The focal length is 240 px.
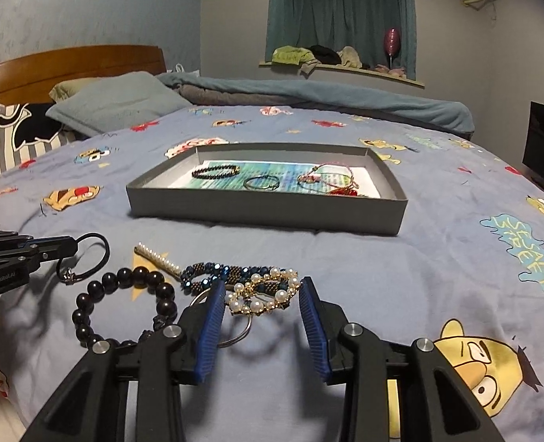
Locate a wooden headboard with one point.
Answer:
[47,67]

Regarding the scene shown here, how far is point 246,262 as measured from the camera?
180mm

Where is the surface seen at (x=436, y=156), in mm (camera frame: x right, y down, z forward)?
(417, -165, 495)

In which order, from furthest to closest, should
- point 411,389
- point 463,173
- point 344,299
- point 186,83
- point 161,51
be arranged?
point 161,51 > point 186,83 > point 463,173 > point 344,299 > point 411,389

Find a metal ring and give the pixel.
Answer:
(238,331)

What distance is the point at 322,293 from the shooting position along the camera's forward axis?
14.6cm

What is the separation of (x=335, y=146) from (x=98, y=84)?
111.4 cm

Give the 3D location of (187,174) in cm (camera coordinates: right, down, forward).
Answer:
(-13.3, -7.4, 36.1)

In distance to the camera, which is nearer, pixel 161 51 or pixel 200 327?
pixel 200 327

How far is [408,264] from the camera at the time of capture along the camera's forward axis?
160 mm

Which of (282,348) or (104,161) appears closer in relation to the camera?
(282,348)

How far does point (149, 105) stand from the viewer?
91.1 cm

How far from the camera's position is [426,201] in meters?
0.273

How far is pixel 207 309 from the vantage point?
0.087 meters

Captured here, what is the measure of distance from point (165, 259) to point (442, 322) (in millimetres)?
208

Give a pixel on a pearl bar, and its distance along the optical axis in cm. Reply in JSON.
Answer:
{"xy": [157, 262], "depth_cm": 17.8}

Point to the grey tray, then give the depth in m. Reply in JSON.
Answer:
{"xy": [263, 210], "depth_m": 0.216}

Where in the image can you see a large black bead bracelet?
(125, 307)

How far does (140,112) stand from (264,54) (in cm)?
172.4

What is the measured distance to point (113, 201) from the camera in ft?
0.926

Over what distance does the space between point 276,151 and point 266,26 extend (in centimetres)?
228.7

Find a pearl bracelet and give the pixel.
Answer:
(263, 297)

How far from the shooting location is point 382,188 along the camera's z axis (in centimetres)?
27.1
